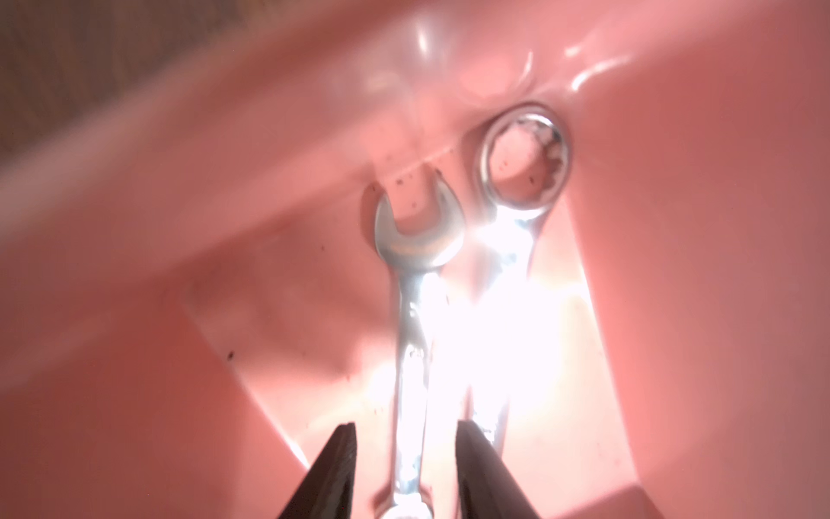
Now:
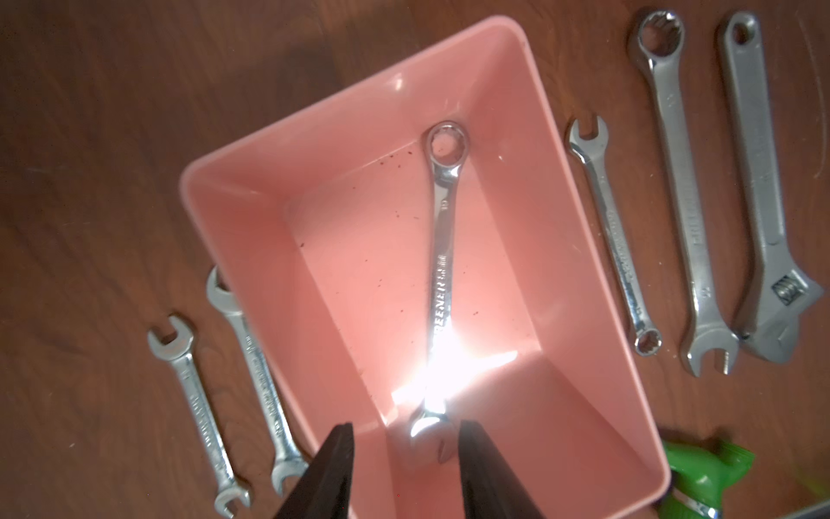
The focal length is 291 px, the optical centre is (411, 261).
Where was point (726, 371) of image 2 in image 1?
out of view
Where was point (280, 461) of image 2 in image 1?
out of view
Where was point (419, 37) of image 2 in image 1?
out of view
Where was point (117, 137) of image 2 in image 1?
out of view
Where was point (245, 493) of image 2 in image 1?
out of view
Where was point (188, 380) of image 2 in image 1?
out of view
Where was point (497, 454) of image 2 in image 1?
on the gripper
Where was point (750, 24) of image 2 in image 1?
out of view
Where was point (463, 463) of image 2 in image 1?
on the gripper
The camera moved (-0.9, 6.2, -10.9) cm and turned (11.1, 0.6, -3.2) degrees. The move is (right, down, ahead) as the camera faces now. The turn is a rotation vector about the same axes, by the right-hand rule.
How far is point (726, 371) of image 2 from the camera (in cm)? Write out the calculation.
Match in image 1: out of view, so can't triangulate
Estimated depth ≈ 24.6 cm
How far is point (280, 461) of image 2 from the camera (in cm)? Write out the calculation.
Match in image 1: out of view, so can't triangulate
Estimated depth ≈ 23.3 cm
